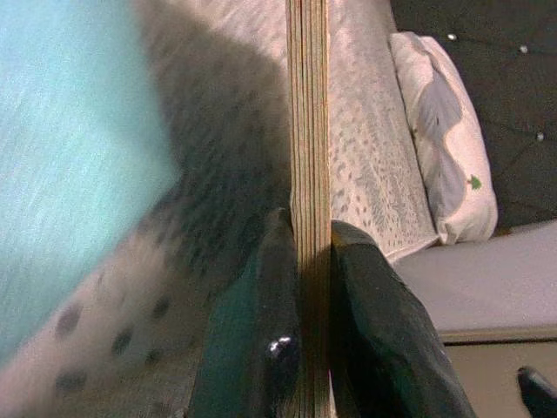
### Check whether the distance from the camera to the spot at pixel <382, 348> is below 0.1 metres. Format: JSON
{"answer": true}

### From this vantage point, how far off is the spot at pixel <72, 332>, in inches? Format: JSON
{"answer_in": 3}

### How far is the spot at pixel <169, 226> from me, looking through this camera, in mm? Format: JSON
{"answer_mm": 106}

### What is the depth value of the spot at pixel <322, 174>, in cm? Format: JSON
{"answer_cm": 8}

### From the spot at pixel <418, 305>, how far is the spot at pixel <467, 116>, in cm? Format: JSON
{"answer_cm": 94}

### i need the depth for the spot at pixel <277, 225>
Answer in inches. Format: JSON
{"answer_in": 3}

